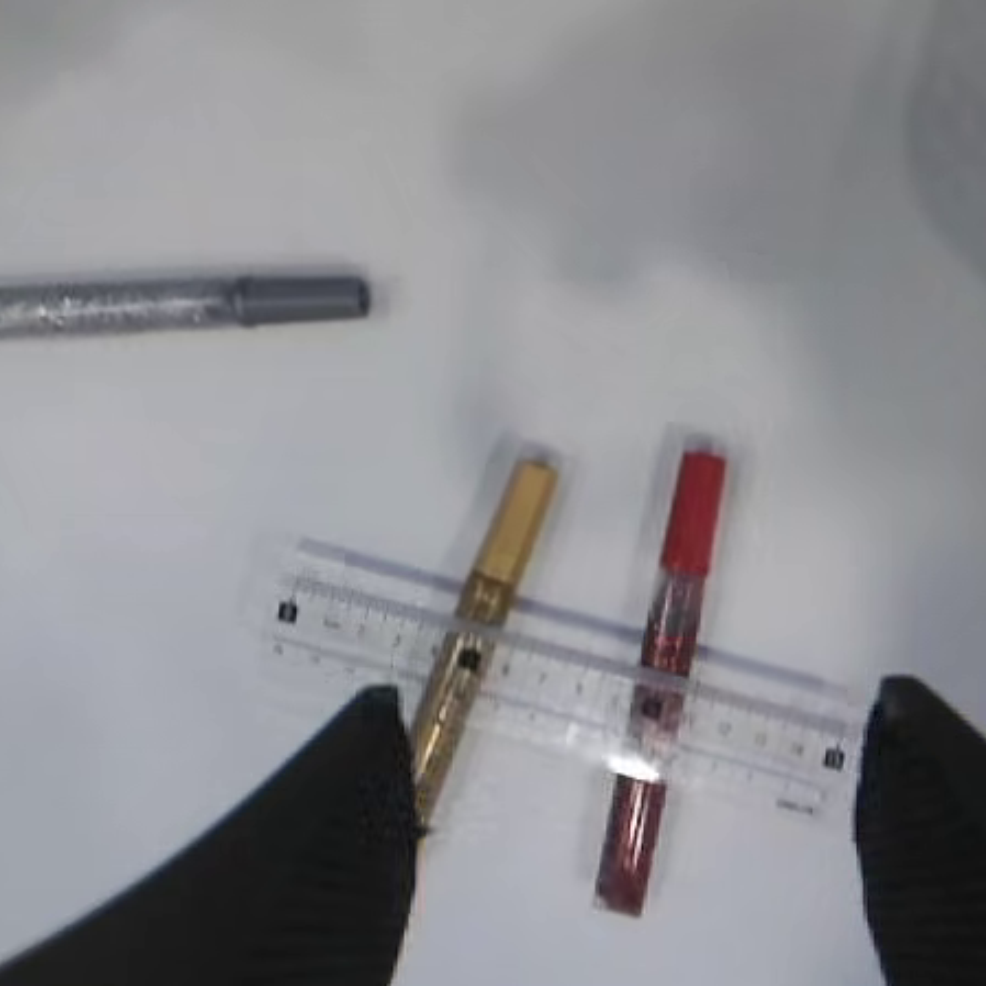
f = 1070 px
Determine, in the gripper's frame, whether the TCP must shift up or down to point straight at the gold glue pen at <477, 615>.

Down

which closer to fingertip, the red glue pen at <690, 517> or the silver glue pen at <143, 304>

The red glue pen

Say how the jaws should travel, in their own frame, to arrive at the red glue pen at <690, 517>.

Right 1.9 centimetres; down 5.2 centimetres; forward 15.6 centimetres

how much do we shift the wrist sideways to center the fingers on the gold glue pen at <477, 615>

Left 3.9 centimetres

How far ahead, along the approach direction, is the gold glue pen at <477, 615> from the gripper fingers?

15.3 centimetres

